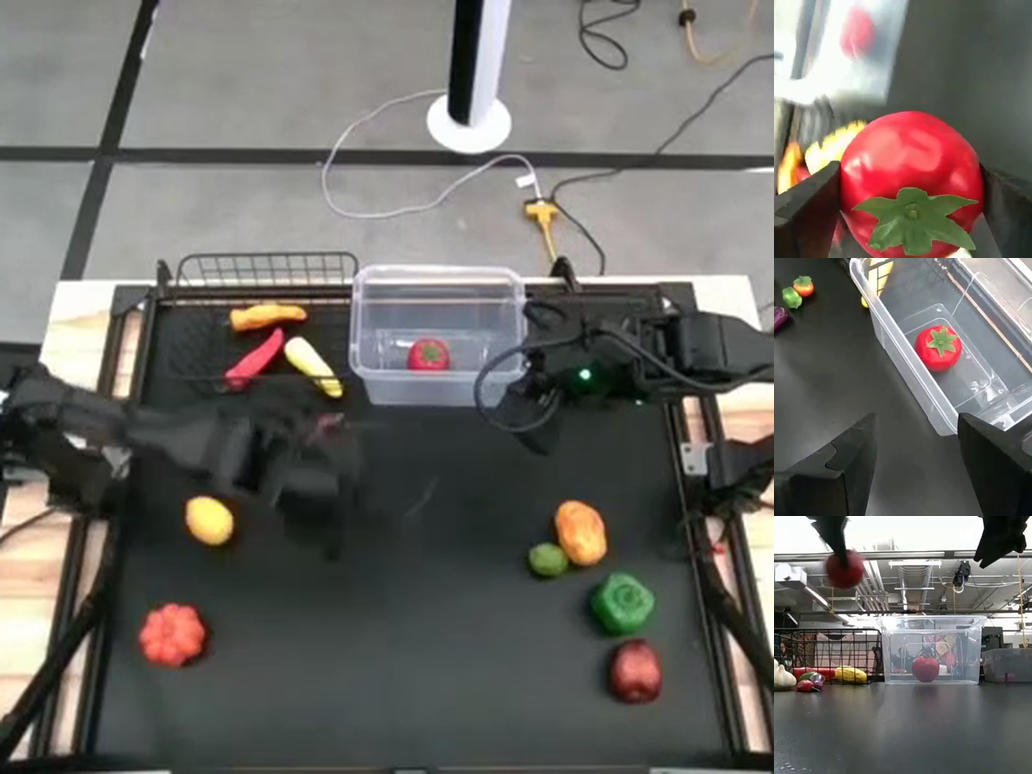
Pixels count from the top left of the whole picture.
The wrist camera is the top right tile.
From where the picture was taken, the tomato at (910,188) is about 3.2 in away.
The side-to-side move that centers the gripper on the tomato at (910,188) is 0.1 in left.
